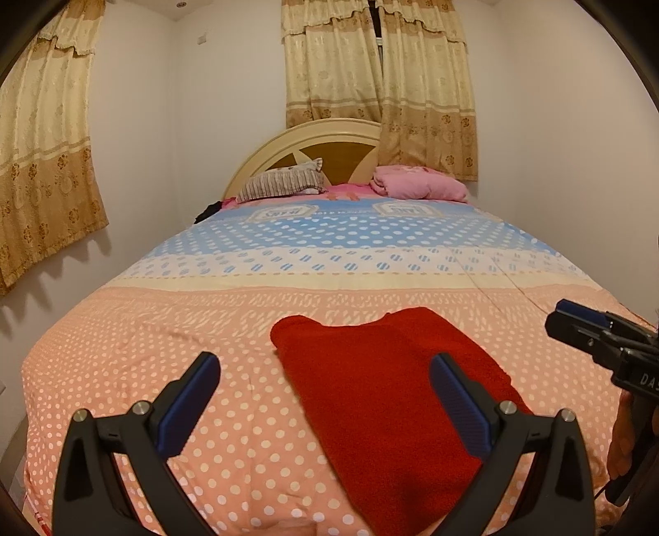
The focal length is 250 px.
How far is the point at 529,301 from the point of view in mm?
393

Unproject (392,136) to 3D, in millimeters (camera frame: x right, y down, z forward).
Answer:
(518, -1057, 1577)

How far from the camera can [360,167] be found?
1.740 metres

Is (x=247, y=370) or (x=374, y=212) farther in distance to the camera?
(x=374, y=212)

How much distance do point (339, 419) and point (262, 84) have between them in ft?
7.254

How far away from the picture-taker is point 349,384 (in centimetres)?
23.3

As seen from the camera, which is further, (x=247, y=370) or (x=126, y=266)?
(x=126, y=266)

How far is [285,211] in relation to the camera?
1182mm

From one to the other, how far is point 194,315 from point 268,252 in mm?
294

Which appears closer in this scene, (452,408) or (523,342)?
(452,408)

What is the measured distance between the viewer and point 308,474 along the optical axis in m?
0.182

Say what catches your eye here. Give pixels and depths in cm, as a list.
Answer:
- red knitted garment [382, 396]: 21.6 cm
- striped pillow [284, 183]: 158.4 cm
- headboard [312, 139]: 168.0 cm
- pink pillow [419, 181]: 132.1 cm

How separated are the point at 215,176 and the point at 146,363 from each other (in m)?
2.002

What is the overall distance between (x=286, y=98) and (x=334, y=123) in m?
0.438

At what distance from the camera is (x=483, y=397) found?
69mm

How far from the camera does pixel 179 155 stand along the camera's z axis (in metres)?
1.828

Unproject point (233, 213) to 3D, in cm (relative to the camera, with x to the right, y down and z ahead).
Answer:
(-47.5, -36.4, 126.9)

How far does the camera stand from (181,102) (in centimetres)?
158.8
